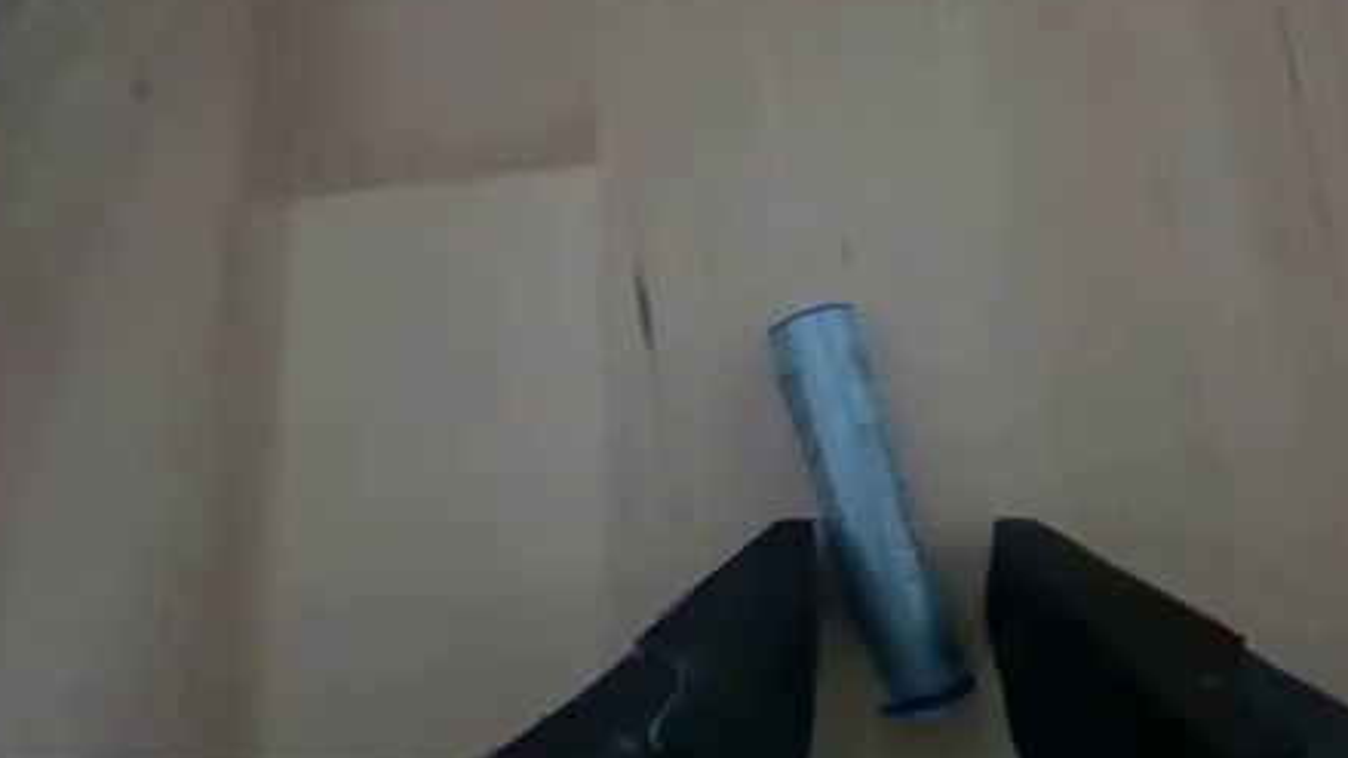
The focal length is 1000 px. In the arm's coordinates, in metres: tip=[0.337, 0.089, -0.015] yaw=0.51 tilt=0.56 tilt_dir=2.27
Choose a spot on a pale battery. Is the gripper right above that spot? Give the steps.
Pale battery: pixel (864, 501)
Where the gripper would land: (895, 563)
Gap right in the picture: about -0.003 m
Gap up in the picture: about 0.006 m
Picture right, in the arm's axes = (cos(yaw), sin(yaw)) = (cos(0.51), sin(0.51)) = (0.873, 0.488)
Picture up, in the arm's axes = (-sin(yaw), cos(yaw)) = (-0.488, 0.873)
Move = gap right * picture right + gap up * picture up = -0.003 * (0.873, 0.488) + 0.006 * (-0.488, 0.873) = (-0.006, 0.004) m
Target = tip + move = (0.337, 0.089) + (-0.006, 0.004) = (0.331, 0.093) m
Distance to move = sqrt((-0.006)^2 + 0.004^2) = 0.007 m
Lined up (within 0.02 m)? 0.007 < 0.02, so yes
